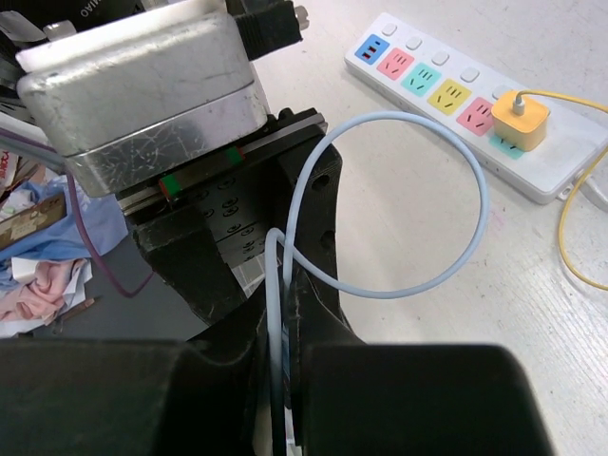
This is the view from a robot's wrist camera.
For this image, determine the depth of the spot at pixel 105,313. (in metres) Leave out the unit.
0.617
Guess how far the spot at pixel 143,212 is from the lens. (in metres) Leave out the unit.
0.124
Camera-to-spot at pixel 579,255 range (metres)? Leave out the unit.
0.333
